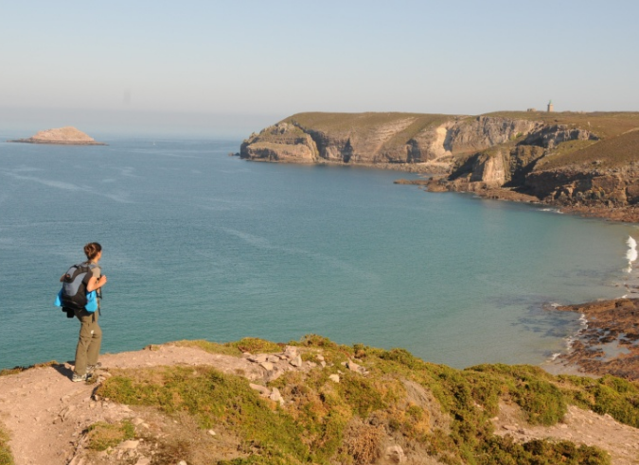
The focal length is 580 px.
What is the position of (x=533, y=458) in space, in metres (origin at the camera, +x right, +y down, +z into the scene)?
(5.36, 5.68, 14.57)

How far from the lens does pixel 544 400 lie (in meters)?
17.6

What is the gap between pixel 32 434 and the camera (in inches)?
427

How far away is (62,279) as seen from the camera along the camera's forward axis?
12156 millimetres

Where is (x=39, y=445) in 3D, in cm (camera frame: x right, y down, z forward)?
(-509, 387, 1055)

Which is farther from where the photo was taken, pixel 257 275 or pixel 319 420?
pixel 257 275

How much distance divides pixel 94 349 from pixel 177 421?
283 cm

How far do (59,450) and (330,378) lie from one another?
21.5 ft

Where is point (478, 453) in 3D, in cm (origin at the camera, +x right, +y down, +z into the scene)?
(406, 564, 1484)

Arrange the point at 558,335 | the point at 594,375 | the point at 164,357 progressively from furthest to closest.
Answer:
the point at 558,335
the point at 594,375
the point at 164,357

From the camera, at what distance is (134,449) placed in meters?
10.2

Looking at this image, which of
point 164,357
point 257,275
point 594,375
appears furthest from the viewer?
point 257,275

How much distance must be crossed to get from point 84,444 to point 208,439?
2221mm

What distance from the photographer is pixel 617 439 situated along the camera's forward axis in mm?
16844

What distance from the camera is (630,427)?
18156 mm

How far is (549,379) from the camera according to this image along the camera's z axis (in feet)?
74.3

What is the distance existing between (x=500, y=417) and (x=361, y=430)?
549cm

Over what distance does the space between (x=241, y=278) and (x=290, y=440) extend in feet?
144

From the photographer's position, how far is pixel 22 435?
1077 centimetres

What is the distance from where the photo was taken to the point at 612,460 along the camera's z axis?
15.2 meters

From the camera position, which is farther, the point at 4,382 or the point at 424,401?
the point at 424,401

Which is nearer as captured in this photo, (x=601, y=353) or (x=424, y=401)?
(x=424, y=401)

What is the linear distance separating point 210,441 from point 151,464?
1.40 metres
